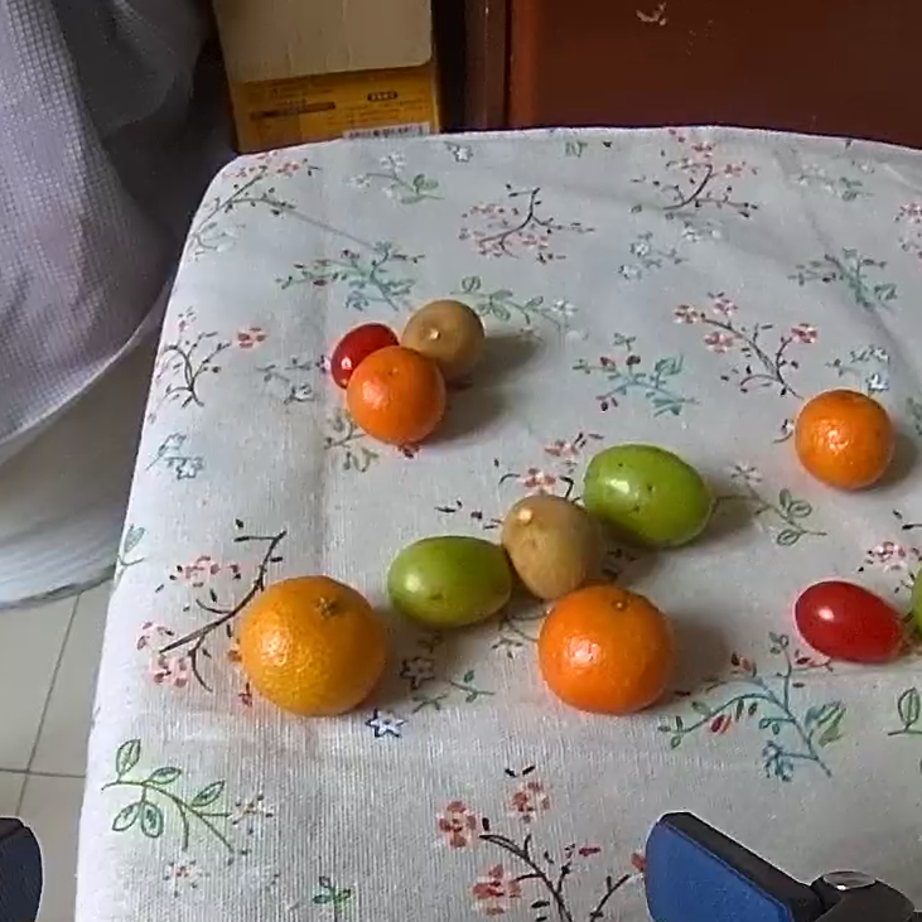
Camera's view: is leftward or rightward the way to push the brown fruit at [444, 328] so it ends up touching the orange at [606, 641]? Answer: Rightward.
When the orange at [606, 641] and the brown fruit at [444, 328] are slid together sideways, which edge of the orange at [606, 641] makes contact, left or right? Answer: Left.
